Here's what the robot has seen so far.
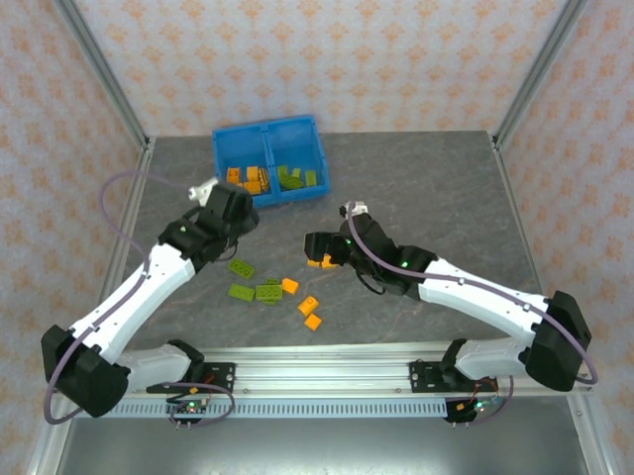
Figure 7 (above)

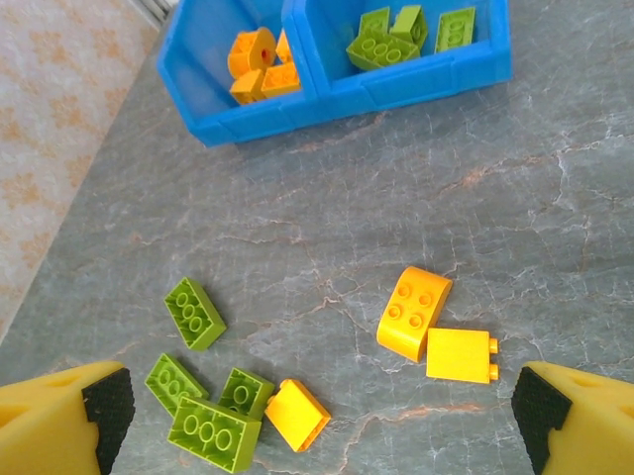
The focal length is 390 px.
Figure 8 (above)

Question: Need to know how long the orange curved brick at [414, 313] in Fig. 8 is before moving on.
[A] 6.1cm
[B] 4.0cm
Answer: A

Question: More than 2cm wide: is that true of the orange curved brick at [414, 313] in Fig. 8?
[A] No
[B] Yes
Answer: B

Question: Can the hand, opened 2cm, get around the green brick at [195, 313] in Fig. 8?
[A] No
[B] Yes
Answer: A

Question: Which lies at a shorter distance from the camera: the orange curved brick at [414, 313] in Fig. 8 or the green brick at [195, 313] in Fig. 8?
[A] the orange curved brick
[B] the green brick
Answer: A

